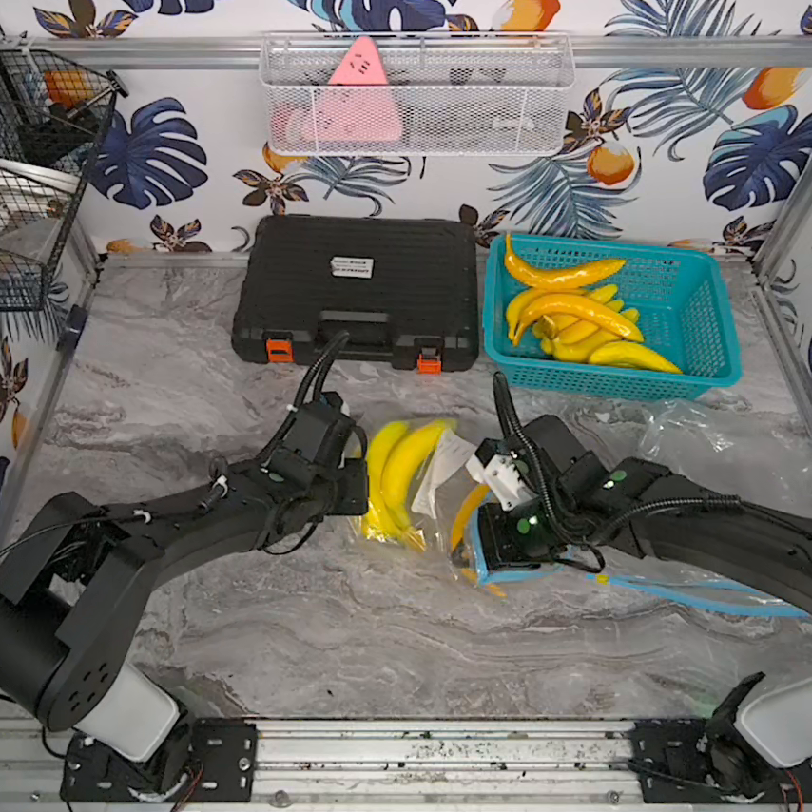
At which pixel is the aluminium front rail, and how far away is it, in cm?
(504, 773), 76.1 cm
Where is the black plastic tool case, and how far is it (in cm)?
(351, 292), 110.3 cm
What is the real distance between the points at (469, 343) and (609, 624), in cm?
41.4
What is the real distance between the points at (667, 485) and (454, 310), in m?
0.504
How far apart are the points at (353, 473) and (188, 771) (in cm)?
35.2
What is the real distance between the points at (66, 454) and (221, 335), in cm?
28.6
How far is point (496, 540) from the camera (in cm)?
74.9
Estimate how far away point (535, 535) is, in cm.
73.7
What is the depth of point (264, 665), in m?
0.830
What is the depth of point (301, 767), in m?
0.771
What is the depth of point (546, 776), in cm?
75.8
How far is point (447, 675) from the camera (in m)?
0.822
